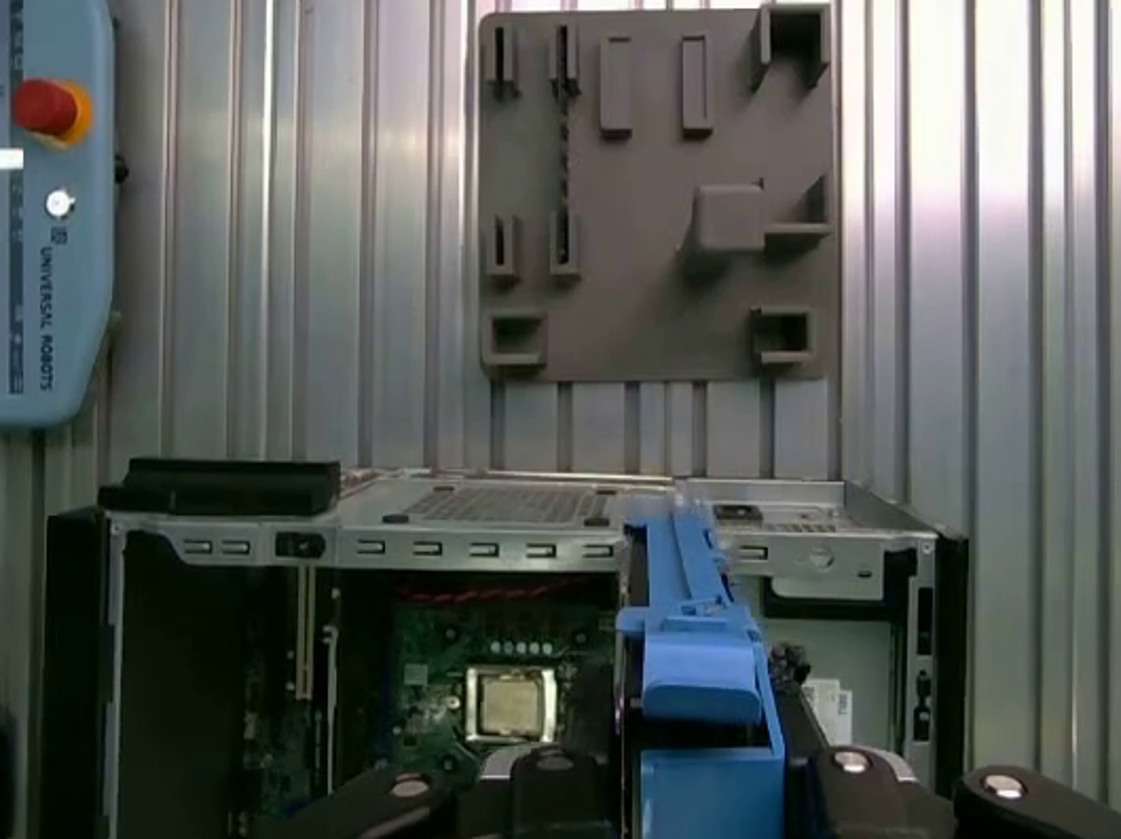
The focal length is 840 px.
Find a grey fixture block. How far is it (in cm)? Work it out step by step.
Location: (658, 199)
Edge pixels: (653, 12), (662, 379)
Size in pixels = √((662 - 653)² + (379 - 12)²) = 367 px
Real size ≈ 21.3 cm
Depth = focal length × real size / size in pixels = 840 × 21.3 / 367 = 48.8 cm
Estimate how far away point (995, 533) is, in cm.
48.7
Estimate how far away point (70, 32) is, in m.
0.454
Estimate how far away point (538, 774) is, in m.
0.105
